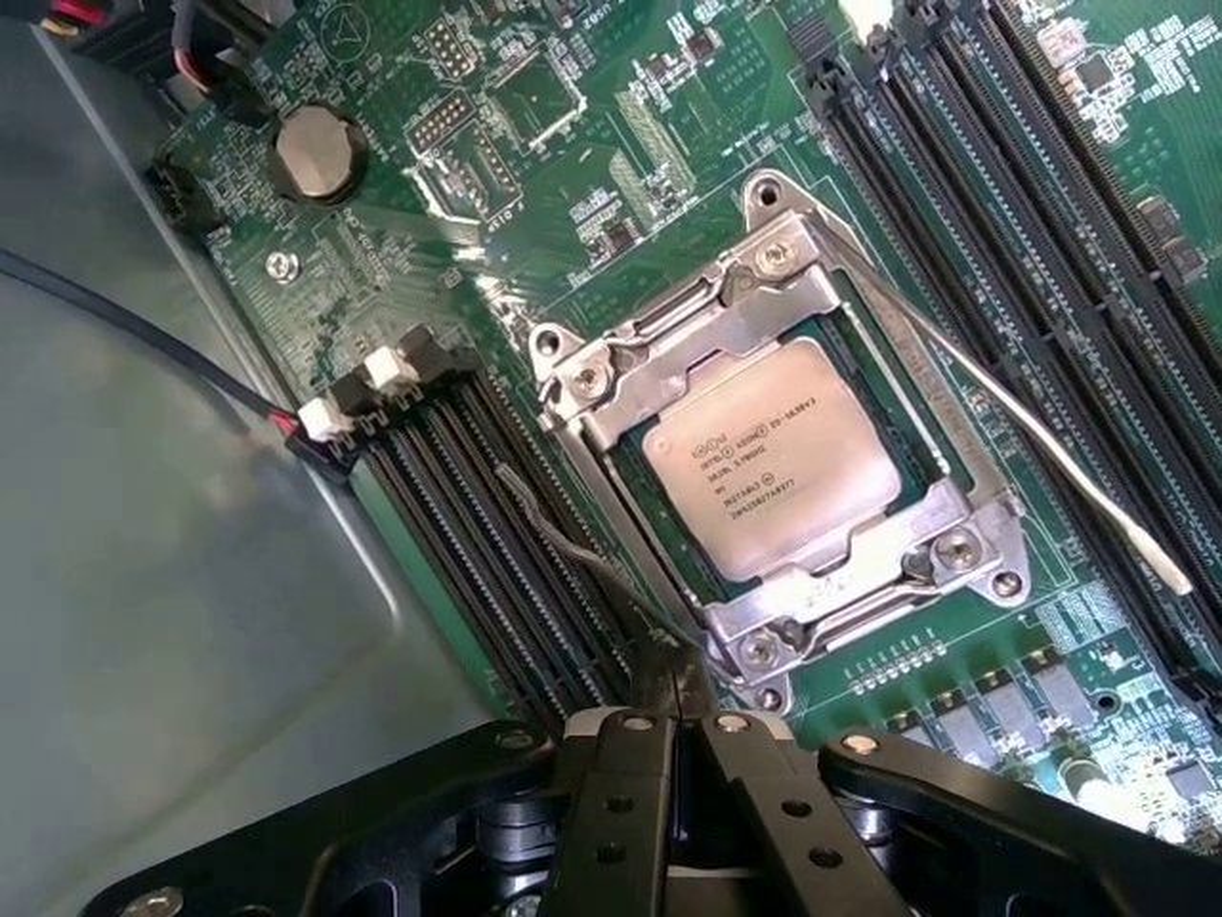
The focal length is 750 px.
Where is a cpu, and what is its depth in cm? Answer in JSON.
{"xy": [768, 457], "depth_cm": 15.4}
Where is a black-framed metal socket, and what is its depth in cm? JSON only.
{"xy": [812, 258], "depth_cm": 14.7}
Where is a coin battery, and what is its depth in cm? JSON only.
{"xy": [316, 148], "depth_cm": 17.0}
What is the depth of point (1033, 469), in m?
0.15
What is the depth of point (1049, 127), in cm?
13.8
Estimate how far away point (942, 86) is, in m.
0.14
